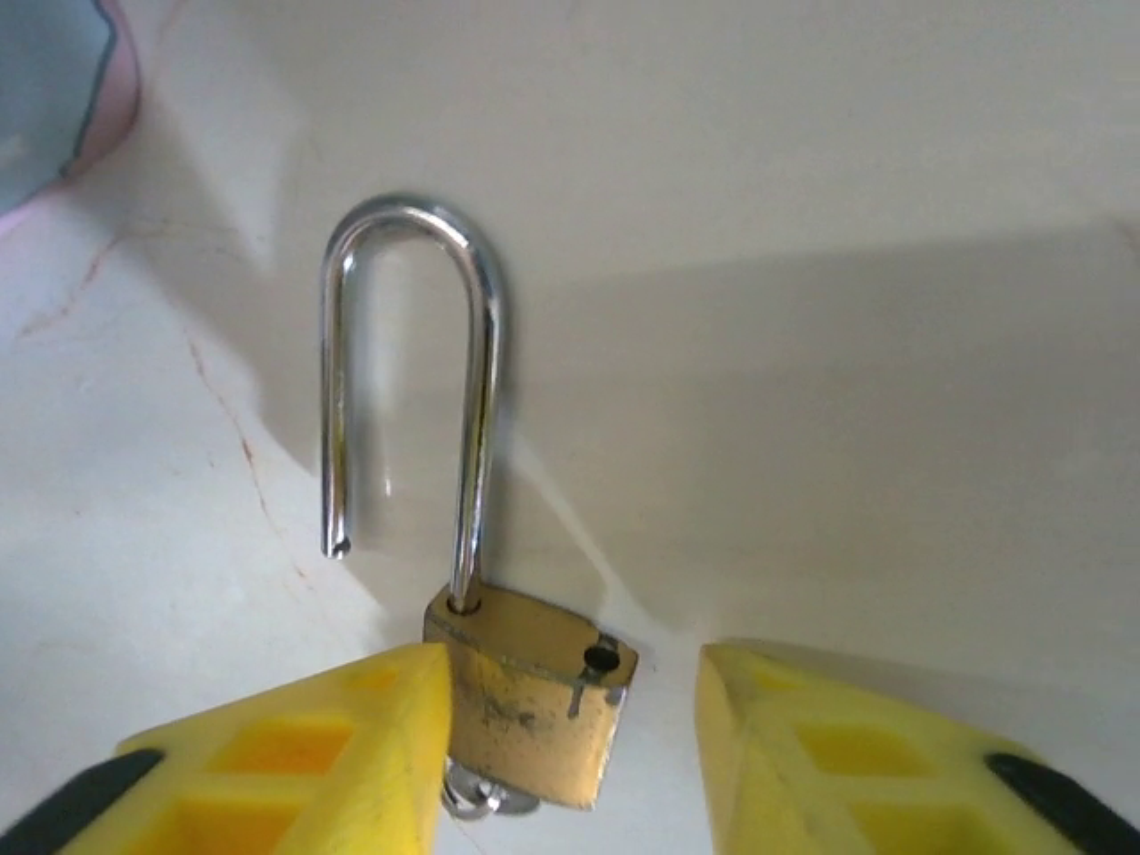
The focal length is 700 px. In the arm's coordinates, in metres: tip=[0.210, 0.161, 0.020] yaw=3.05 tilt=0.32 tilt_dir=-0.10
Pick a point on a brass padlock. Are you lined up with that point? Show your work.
Brass padlock: pixel (540, 681)
Going straight down, the gripper lands at: (576, 677)
Error right in the image ≈ -0.003 m
Error up in the image ≈ 0.002 m
Image right, in the arm's axes = (cos(yaw), sin(yaw)) = (cos(3.05), sin(3.05)) = (-0.996, 0.091)
Image up, in the arm's axes = (-sin(yaw), cos(yaw)) = (-0.091, -0.996)
Move = error right × image right + error up × image up = -0.003 × (-0.996, 0.091) + 0.002 × (-0.091, -0.996) = (0.003, -0.002) m
Target = tip + move = (0.210, 0.161) + (0.003, -0.002) = (0.213, 0.159) m
Length of the move = √(0.003² + (-0.002)²) = 0.004 m
Lined up (within 0.02 m)? 0.004 < 0.02, so yes
